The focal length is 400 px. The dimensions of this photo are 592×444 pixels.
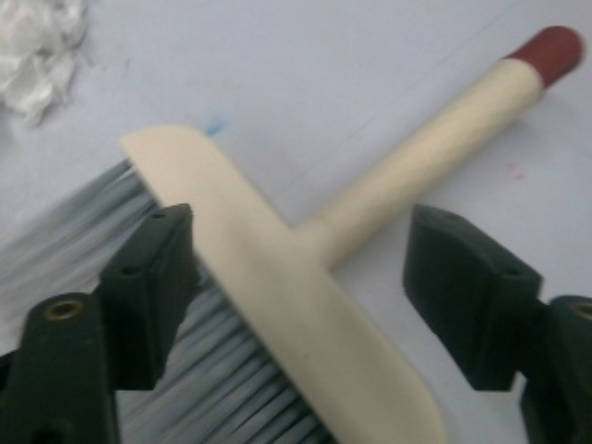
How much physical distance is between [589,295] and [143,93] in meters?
0.214

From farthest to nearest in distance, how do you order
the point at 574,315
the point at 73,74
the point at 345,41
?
the point at 345,41 > the point at 73,74 > the point at 574,315

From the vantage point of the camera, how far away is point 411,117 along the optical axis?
0.651 feet

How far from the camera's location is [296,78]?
20.4 cm

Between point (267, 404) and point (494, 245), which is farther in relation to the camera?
point (267, 404)

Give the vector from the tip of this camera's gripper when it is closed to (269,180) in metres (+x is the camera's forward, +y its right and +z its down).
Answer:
(0.065, -0.013, -0.025)

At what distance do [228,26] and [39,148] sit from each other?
0.117 m

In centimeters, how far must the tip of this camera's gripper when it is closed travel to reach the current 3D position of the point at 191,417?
7.2

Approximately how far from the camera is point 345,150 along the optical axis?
0.614 feet

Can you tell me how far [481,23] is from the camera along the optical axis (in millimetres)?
232

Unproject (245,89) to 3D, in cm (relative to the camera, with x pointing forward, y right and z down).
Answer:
(19.9, -2.6, -6.6)

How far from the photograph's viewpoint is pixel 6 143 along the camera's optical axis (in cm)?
17.5

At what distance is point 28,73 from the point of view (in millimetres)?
192

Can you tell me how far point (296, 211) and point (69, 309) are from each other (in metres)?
0.115

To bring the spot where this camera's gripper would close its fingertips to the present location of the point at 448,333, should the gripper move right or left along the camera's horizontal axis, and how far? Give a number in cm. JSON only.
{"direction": "right", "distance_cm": 3.0}

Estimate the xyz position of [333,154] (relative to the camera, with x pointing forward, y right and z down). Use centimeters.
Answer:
(18.6, 1.7, -3.1)

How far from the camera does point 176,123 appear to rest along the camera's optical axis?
18.7 centimetres

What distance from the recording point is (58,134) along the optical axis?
0.588ft

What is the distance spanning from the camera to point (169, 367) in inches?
5.49

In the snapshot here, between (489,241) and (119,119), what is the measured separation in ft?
0.553

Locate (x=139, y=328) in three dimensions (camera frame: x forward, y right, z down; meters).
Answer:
(0.068, -0.027, 0.018)

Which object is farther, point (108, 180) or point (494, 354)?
point (108, 180)

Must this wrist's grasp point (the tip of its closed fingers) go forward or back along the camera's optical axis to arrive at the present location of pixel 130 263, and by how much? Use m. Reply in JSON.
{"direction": "back", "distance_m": 0.042}

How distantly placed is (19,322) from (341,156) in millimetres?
147

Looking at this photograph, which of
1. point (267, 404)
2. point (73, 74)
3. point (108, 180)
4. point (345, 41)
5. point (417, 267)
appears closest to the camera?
point (417, 267)

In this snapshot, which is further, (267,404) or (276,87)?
(276,87)

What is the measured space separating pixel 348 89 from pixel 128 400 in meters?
0.168
